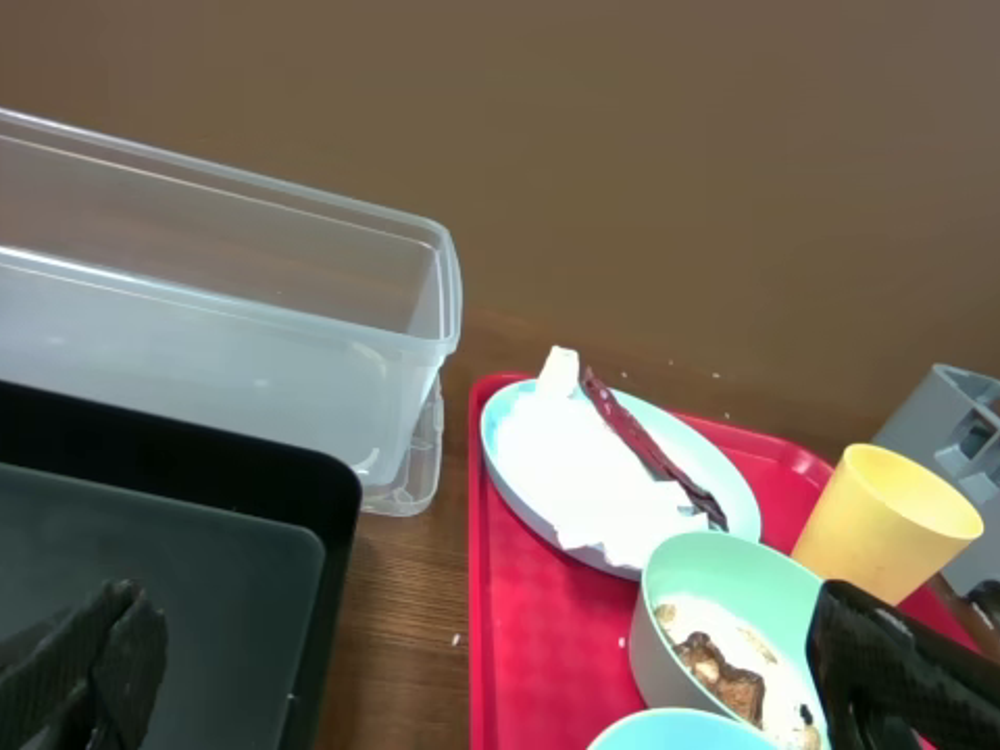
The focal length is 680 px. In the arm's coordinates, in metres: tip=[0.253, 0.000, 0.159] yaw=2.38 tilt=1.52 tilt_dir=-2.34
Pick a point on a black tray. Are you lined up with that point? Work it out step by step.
Black tray: at (48, 544)
Where the gripper would land, going straight down: below the picture
Error right in the picture ≈ -0.139 m
Error up in the picture ≈ 0.141 m
Picture right, in the arm's axes = (cos(yaw), sin(yaw)) = (cos(2.38), sin(2.38)) = (-0.724, 0.690)
Picture up, in the arm's axes = (-sin(yaw), cos(yaw)) = (-0.690, -0.724)
Move = error right × picture right + error up × picture up = -0.139 × (-0.724, 0.690) + 0.141 × (-0.690, -0.724) = (0.003, -0.198) m
Target = tip + move = (0.253, 0.000) + (0.003, -0.198) = (0.256, -0.198) m
Distance to move = √(0.003² + (-0.198)²) = 0.198 m
Lined up (within 0.02 m)? 0.198 ≥ 0.02, so no
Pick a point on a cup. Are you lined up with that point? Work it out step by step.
Cup: at (882, 519)
Where the gripper would land, going straight down: below the picture
Error right in the picture ≈ 0.244 m
Error up in the picture ≈ 0.204 m
Picture right, in the arm's axes = (cos(yaw), sin(yaw)) = (cos(2.38), sin(2.38)) = (-0.724, 0.690)
Picture up, in the arm's axes = (-sin(yaw), cos(yaw)) = (-0.690, -0.724)
Move = error right × picture right + error up × picture up = 0.244 × (-0.724, 0.690) + 0.204 × (-0.690, -0.724) = (-0.317, 0.021) m
Target = tip + move = (0.253, 0.000) + (-0.317, 0.021) = (-0.064, 0.021) m
Distance to move = √((-0.317)² + 0.021²) = 0.318 m
Lined up (within 0.02 m)? 0.318 ≥ 0.02, so no
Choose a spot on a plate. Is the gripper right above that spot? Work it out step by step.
Plate: at (498, 432)
Where the gripper would land, going straight down: below the picture
Error right in the picture ≈ 0.054 m
Error up in the picture ≈ 0.287 m
Picture right, in the arm's axes = (cos(yaw), sin(yaw)) = (cos(2.38), sin(2.38)) = (-0.724, 0.690)
Picture up, in the arm's axes = (-sin(yaw), cos(yaw)) = (-0.690, -0.724)
Move = error right × picture right + error up × picture up = 0.054 × (-0.724, 0.690) + 0.287 × (-0.690, -0.724) = (-0.237, -0.171) m
Target = tip + move = (0.253, 0.000) + (-0.237, -0.171) = (0.016, -0.171) m
Distance to move = √((-0.237)² + (-0.171)²) = 0.292 m
Lined up (within 0.02 m)? 0.292 ≥ 0.02, so no
